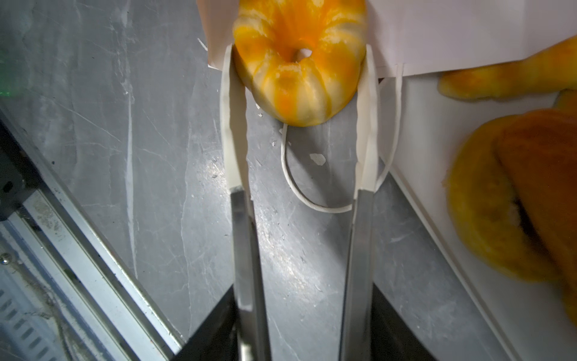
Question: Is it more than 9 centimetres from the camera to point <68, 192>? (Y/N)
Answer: Y

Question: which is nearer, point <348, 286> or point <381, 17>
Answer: point <348, 286>

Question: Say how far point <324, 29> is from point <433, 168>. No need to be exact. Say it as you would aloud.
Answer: twelve centimetres

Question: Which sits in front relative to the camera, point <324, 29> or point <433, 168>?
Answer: point <324, 29>

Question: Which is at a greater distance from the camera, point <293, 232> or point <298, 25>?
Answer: point <293, 232>

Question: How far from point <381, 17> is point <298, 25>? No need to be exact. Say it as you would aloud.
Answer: six centimetres

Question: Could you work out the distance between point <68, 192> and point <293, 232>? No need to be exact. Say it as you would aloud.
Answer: twenty-one centimetres

